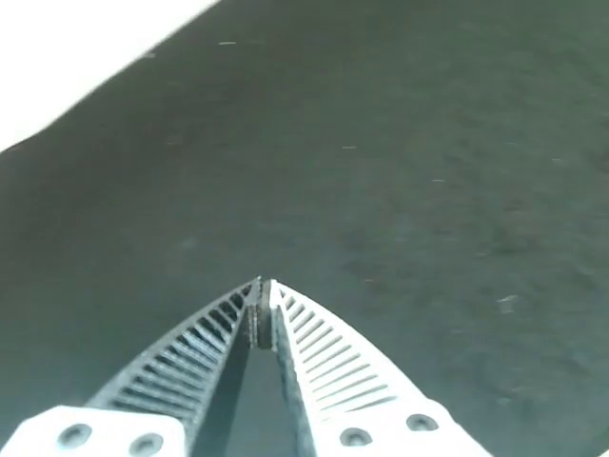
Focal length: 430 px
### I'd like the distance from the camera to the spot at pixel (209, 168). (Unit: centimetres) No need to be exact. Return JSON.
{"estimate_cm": 24}

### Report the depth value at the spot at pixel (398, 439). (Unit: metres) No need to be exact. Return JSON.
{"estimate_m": 0.07}

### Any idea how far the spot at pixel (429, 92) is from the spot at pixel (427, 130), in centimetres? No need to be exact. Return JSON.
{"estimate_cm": 2}

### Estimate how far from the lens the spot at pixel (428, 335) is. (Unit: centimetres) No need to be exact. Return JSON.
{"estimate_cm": 19}

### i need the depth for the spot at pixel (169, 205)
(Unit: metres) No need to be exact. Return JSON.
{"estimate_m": 0.24}

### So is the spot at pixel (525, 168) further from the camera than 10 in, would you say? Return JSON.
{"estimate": false}

